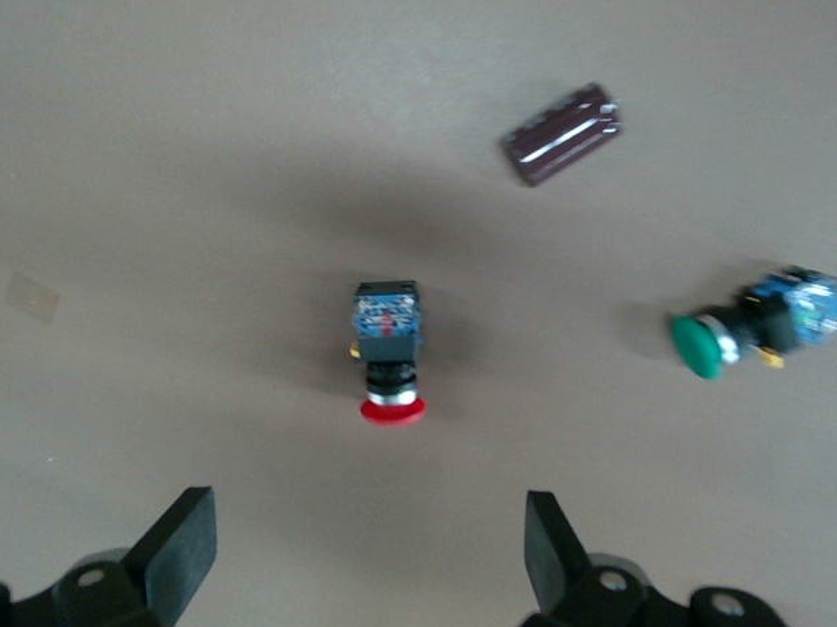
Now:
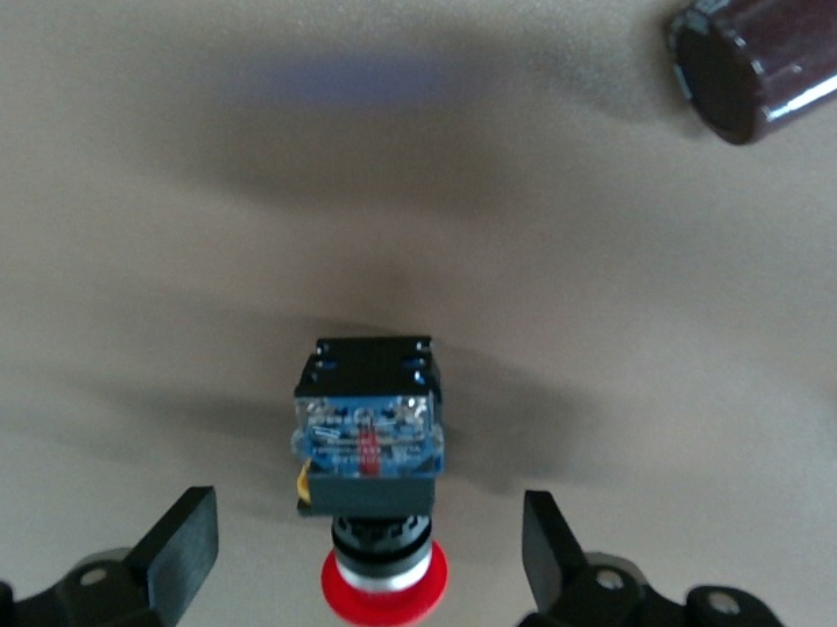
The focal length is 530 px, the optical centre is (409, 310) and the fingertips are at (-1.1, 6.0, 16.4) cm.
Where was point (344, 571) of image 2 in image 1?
[371, 396]
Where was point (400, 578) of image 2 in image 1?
[400, 397]
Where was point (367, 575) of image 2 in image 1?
[383, 394]
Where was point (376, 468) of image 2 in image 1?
[390, 331]
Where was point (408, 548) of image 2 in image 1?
[404, 380]
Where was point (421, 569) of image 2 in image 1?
[411, 398]
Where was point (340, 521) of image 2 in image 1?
[371, 366]
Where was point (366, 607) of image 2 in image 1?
[382, 414]
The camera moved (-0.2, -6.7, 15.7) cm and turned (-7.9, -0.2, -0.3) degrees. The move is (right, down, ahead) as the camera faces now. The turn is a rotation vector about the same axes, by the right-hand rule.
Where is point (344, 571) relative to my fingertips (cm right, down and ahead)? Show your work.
Same point in image 1: (371, 396)
Lens distortion: small
With the camera's turn undone = (371, 396) rotated by (7.9, 0.2, 0.3) degrees = (373, 322)
Parallax in y = 322 − 571 = -249 px
Pixels from centre = 322 − 310 = 12 px
Depth = (focal length × move down − pixels from centre × move ahead) / parallax = (530 × (-6.7) − 12 × 15.7) / (-249) = (-3551 − 188.4) / (-249) = -3739.4 / (-249) = 15.0 cm
Right of the camera = (x − centre x) × depth / focal length = (344 − 409) × 15.0 / 530 = -1.8 cm
Down from the camera = (y − centre y) × depth / focal length = (571 − 310) × 15.0 / 530 = 7.4 cm
Offset = (right, down, depth) − fingertips = (-1.8, 7.4, 15.0) − (-1.1, 6.0, 16.4) = (-0.7, 1.4, -1.4) cm
Is that point where the fingertips would close? maybe
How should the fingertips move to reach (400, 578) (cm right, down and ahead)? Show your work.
Same point in image 1: (400, 397)
Lens distortion: small
With the camera's turn undone = (400, 397) rotated by (7.9, 0.2, 0.3) degrees = (402, 323)
Parallax in y = 323 − 578 = -255 px
Pixels from centre = 323 − 310 = 13 px
Depth = (focal length × move down − pixels from centre × move ahead) / parallax = (530 × (-6.7) − 13 × 15.7) / (-255) = (-3551 − 204.1) / (-255) = -3755.1 / (-255) = 14.7 cm
Right of the camera = (x − centre x) × depth / focal length = (400 − 409) × 14.7 / 530 = -0.2 cm
Down from the camera = (y − centre y) × depth / focal length = (578 − 310) × 14.7 / 530 = 7.4 cm
Offset = (right, down, depth) − fingertips = (-0.2, 7.4, 14.7) − (-1.1, 6.0, 16.4) = (0.9, 1.4, -1.7) cm
Is that point where the fingertips would close? maybe
